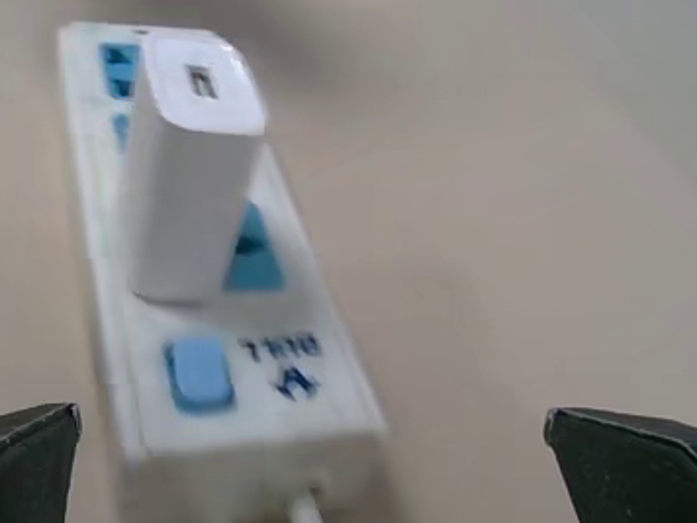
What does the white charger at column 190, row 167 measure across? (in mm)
28
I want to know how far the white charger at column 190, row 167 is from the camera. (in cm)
16.0
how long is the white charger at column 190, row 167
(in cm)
6.2
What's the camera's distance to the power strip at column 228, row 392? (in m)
0.166
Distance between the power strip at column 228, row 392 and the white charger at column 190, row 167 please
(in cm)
4.8
